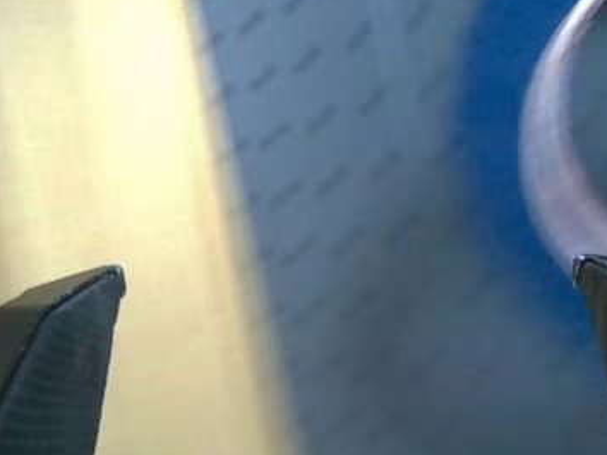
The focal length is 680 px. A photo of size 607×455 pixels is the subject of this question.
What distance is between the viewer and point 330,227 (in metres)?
0.278

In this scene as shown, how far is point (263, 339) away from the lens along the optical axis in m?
0.297

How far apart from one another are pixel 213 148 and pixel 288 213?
44 millimetres

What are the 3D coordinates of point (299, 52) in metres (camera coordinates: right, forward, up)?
(-0.002, 0.273, 0.071)

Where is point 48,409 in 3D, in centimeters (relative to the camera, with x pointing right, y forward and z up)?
(-2.8, 7.4, -2.0)

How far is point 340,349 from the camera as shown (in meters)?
0.282

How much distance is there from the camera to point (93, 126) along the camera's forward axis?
0.881 ft

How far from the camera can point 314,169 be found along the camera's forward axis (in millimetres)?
278

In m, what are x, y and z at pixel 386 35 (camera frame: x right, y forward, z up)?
(0.031, 0.250, 0.071)

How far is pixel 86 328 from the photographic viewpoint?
0.089m

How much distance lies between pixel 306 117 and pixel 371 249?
0.060 meters

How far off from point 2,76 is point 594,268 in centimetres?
21.9

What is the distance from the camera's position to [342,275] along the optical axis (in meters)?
0.278

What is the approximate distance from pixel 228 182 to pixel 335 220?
0.051 meters

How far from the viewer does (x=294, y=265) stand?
28.8 centimetres

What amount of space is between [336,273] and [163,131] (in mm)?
98

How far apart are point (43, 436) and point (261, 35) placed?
0.758 feet

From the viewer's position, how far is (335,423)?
28.7cm

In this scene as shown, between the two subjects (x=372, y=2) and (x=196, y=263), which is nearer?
(x=372, y=2)
